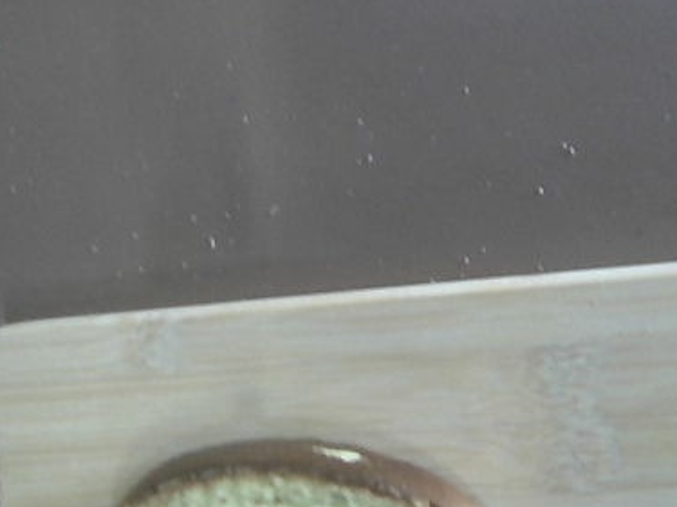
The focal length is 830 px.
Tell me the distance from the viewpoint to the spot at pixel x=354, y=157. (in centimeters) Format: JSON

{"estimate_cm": 23.9}

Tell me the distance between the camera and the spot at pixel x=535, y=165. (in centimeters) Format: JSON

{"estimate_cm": 23.0}

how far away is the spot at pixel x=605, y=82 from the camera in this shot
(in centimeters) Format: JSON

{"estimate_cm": 22.4}

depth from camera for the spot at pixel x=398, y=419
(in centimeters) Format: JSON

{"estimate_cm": 22.7}

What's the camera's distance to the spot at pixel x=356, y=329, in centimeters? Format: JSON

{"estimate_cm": 22.7}

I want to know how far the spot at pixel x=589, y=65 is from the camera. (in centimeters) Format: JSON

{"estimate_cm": 22.5}

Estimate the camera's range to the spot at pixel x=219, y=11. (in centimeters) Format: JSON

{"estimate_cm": 24.2}

